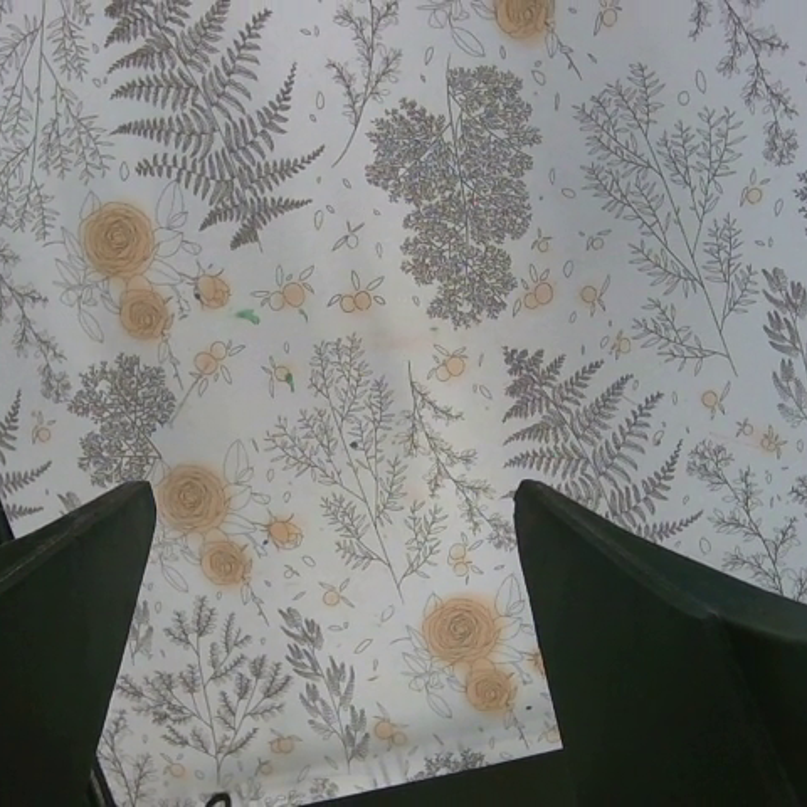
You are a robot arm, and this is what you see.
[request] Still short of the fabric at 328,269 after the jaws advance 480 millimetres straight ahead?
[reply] nope
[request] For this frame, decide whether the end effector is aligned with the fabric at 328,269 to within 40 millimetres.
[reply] nope
